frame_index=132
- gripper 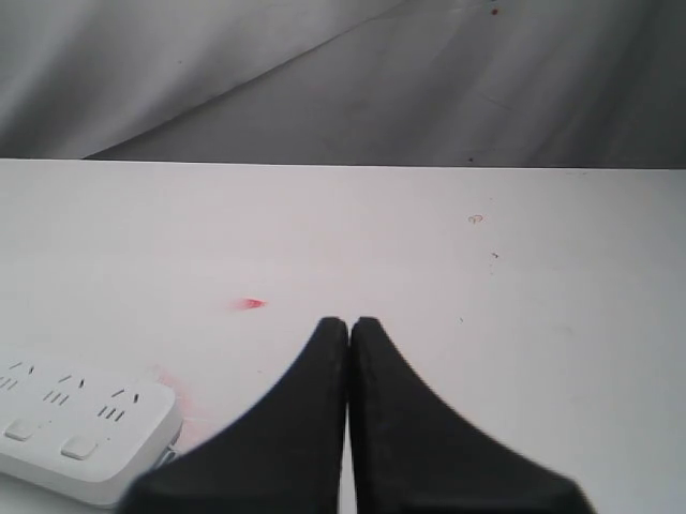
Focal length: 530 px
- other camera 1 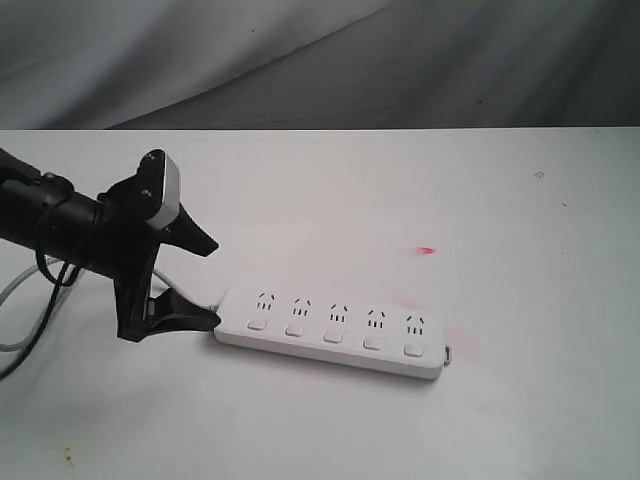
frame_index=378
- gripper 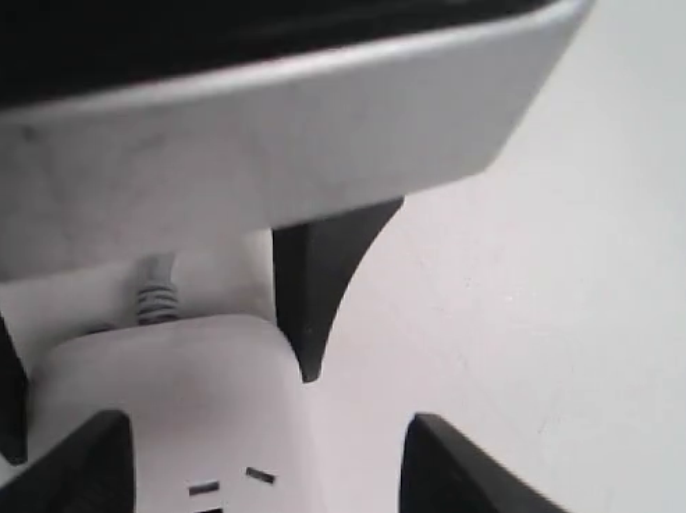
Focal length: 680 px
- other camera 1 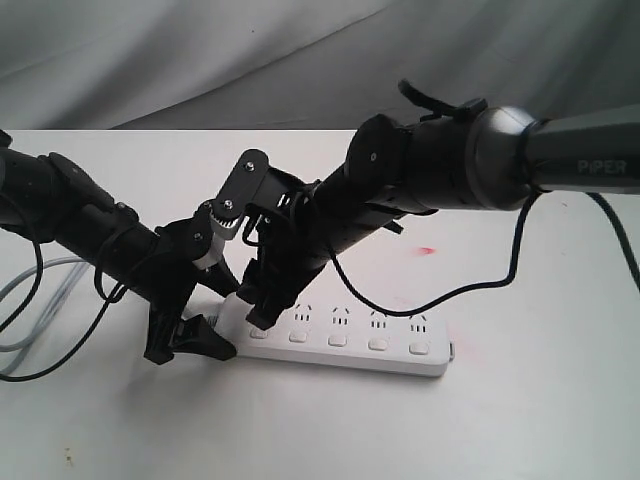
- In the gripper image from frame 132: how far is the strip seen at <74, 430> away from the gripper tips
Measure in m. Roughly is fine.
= 0.25
